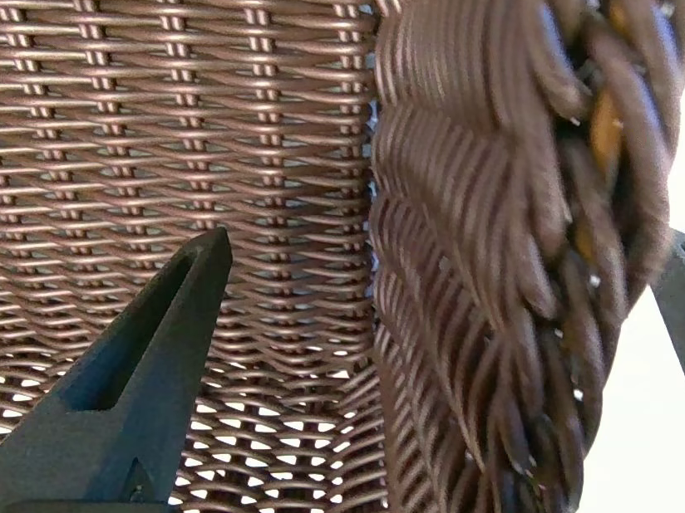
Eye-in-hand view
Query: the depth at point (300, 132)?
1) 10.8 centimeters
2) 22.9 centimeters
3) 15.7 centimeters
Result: 3
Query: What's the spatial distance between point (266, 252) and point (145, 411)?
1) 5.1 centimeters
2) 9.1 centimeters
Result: 2
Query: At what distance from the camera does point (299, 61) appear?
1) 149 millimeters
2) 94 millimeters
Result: 1
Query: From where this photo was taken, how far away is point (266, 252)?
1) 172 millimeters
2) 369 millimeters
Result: 1
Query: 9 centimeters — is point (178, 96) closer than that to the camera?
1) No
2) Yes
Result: 1
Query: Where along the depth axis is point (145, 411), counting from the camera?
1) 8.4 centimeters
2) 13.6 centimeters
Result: 1
